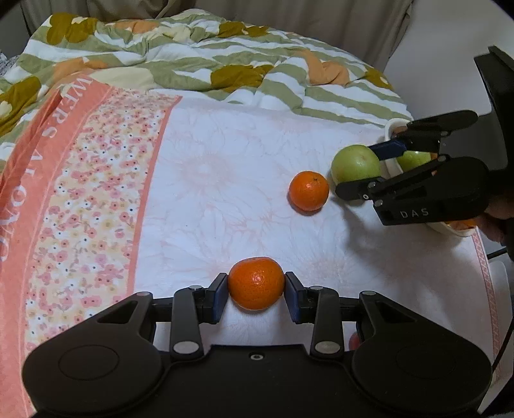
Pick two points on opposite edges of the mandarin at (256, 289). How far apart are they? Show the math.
Real size ≈ 3.3 cm
Edges: (256, 257), (256, 311)
Size in pixels = 311 - 257 = 54 px
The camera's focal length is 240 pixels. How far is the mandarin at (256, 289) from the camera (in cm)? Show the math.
Depth = focal length · real size / size in pixels = 240 · 3.3 / 54 = 14.7 cm
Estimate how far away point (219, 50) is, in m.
0.666
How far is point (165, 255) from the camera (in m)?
0.176
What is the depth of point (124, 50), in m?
0.559
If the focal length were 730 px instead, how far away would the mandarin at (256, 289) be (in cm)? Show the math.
Depth = focal length · real size / size in pixels = 730 · 3.3 / 54 = 44.6 cm
